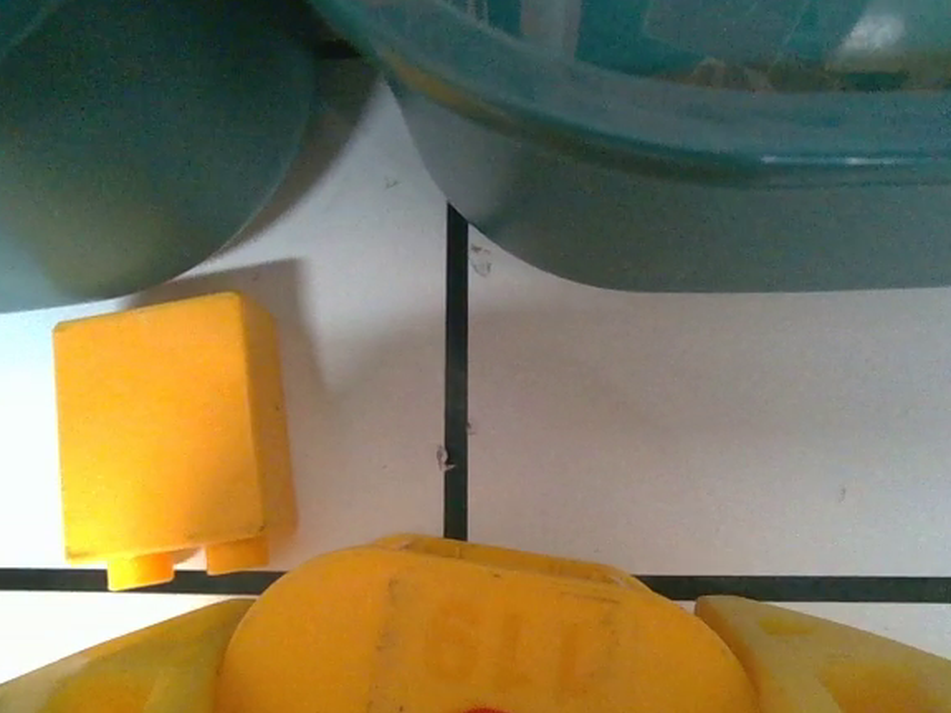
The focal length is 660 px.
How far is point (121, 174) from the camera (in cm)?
7.8
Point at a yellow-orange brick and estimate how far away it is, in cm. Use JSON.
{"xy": [171, 435], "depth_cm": 9.8}
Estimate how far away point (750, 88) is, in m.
0.114
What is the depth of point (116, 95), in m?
0.066
